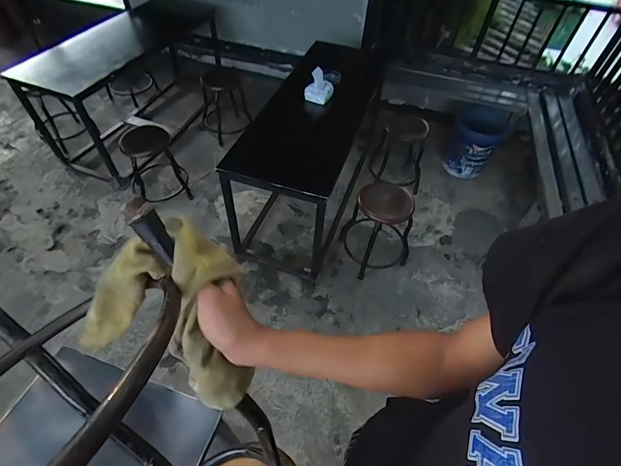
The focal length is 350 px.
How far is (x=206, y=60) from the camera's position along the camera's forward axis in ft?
8.52

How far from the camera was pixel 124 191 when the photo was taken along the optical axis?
2.04 meters

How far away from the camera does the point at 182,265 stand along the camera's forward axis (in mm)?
343

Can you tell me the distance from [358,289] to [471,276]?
1.967 ft

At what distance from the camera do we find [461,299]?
5.634ft

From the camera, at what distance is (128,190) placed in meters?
2.04

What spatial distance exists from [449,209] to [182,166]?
1628 millimetres

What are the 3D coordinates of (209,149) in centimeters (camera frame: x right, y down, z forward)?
(-68.4, -56.9, 238.5)

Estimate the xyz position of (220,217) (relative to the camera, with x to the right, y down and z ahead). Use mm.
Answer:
(-516, -89, 2025)

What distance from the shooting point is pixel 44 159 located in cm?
218.5

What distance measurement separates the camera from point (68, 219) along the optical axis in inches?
75.14

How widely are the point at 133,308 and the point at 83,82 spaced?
5.360ft

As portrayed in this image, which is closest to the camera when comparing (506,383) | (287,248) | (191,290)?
(506,383)

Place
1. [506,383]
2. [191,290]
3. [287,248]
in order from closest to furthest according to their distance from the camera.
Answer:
[506,383] → [191,290] → [287,248]

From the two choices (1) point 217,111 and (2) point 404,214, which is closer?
(2) point 404,214

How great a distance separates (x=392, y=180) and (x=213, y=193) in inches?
44.46

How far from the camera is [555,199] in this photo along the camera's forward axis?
70.56 inches

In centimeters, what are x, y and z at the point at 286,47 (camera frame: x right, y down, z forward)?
(-16.6, -132.1, 249.9)

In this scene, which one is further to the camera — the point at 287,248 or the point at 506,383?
the point at 287,248

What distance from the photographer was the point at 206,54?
8.329 ft

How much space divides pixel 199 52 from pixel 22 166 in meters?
1.37

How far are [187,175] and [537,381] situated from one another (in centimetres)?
211.8

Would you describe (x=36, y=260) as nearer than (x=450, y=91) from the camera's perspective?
Yes
